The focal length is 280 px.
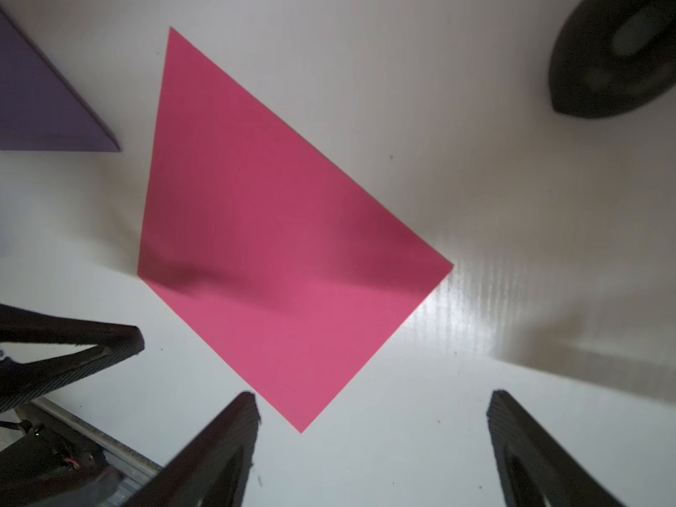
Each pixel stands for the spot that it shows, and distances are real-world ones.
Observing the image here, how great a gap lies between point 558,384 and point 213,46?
0.566ft

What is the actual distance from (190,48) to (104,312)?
0.630 ft

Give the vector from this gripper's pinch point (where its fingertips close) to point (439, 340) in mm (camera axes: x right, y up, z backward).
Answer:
(30, 16, -16)

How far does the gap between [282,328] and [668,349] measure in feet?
0.487

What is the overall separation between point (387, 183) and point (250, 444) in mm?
96

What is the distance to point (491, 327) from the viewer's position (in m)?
0.100

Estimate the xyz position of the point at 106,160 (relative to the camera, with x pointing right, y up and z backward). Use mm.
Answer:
(-120, 46, -163)

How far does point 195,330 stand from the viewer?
7.21 inches

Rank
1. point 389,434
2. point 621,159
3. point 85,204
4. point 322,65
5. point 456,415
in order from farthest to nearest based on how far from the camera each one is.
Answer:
point 85,204, point 389,434, point 456,415, point 322,65, point 621,159

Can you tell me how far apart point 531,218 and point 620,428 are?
0.079 metres

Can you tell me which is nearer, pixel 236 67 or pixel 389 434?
pixel 236 67

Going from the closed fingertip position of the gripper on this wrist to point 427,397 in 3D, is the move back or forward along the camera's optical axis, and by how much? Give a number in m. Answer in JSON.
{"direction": "forward", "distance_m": 0.028}

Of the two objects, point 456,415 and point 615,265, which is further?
point 456,415

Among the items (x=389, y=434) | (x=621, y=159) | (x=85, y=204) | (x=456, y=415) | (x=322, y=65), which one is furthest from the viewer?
(x=85, y=204)

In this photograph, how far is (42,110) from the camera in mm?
162

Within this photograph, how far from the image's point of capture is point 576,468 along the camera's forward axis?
60 millimetres

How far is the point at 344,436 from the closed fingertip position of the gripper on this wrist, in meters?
0.076

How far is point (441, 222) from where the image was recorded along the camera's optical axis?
0.314 feet

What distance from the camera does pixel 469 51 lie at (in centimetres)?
7.5

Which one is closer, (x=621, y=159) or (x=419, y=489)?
(x=621, y=159)

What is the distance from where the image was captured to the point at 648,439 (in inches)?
3.45

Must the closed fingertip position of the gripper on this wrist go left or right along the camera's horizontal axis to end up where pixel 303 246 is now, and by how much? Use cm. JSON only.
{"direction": "left", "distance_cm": 2.5}

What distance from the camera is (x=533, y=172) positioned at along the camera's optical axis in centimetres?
7.8

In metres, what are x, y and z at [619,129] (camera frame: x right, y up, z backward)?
(0.074, 0.031, -0.066)

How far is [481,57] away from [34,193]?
27.4cm

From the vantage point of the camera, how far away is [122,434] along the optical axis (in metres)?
0.323

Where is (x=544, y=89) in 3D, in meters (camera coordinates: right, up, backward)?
(0.056, 0.041, -0.071)
